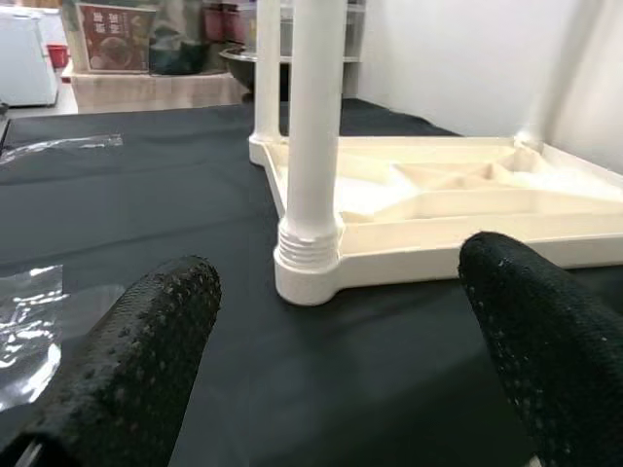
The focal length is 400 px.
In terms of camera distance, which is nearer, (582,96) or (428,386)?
(428,386)

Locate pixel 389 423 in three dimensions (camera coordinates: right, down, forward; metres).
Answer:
(0.045, 0.120, 0.244)

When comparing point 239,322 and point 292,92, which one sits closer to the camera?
point 292,92

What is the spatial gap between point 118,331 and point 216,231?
0.358m

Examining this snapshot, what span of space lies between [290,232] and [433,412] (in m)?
0.156

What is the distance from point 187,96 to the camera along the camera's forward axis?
128.8cm

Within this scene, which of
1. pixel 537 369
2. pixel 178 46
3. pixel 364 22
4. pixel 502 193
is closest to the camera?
pixel 537 369

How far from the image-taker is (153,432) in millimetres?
66

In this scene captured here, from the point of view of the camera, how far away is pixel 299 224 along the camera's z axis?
29.0 cm

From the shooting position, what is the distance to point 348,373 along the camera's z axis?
26.8 cm

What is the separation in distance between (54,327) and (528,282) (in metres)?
0.313

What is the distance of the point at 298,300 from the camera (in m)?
0.310

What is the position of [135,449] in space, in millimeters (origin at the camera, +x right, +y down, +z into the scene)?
(-28, 35, 62)

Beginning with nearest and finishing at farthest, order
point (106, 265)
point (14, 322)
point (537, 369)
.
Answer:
point (537, 369) < point (14, 322) < point (106, 265)

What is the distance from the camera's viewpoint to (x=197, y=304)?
0.282 ft

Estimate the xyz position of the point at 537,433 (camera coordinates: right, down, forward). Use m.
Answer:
(0.040, 0.037, 0.072)

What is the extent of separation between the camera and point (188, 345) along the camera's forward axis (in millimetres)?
80

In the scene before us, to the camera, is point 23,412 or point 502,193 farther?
point 502,193

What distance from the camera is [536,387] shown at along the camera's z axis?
0.072 metres

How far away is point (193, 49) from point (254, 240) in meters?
1.094

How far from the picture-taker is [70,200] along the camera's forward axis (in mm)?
451

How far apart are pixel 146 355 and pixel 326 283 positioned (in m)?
0.245

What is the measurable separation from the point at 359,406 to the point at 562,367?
20.2 cm
